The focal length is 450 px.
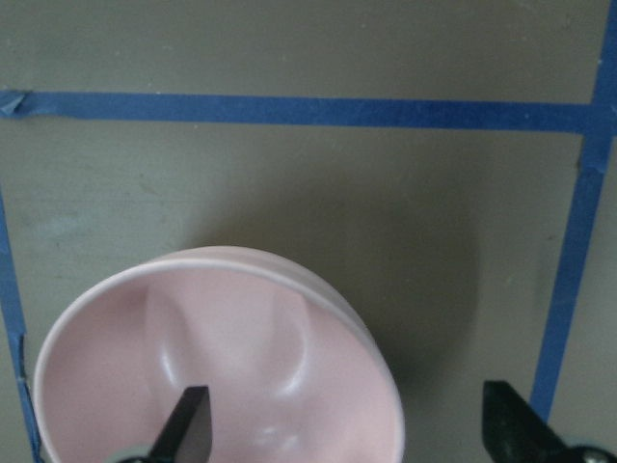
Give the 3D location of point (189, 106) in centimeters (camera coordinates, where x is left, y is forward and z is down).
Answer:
(4.5, 16.6, -4.7)

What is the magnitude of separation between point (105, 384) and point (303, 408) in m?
0.080

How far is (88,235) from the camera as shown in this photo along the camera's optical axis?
0.185 meters

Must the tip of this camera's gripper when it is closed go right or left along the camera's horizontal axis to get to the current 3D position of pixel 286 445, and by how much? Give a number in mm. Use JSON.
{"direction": "left", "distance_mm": 22}

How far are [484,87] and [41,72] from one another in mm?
161

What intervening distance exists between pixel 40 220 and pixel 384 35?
15.4cm

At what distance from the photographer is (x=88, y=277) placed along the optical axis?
0.192 meters

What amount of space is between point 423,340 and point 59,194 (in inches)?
6.36

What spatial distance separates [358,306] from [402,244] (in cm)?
3.2

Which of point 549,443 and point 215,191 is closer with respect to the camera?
point 549,443

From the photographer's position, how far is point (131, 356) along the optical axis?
178 mm

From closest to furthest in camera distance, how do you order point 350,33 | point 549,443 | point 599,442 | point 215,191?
point 549,443, point 350,33, point 215,191, point 599,442

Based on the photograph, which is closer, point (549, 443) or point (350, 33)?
point (549, 443)

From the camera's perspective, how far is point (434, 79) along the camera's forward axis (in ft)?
0.515

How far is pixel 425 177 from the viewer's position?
0.551ft

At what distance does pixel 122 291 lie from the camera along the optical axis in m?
0.160

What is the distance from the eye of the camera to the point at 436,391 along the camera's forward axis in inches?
7.75

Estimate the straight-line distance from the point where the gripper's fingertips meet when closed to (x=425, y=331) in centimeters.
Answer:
4.9

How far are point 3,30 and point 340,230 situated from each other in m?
0.145

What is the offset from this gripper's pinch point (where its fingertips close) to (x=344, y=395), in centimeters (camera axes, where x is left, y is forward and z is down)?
(-0.1, 1.2, 0.5)

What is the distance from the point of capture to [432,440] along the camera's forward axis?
0.206 metres

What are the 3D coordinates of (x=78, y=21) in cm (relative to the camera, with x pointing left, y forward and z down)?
(8.3, 15.9, -7.6)

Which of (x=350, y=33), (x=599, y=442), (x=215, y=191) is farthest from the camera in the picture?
(x=599, y=442)

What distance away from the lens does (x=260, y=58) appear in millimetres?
159

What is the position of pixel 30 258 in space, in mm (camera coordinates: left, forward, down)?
(119, 191, 11)

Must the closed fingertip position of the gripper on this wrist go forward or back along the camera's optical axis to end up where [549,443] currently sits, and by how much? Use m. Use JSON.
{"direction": "back", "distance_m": 0.050}
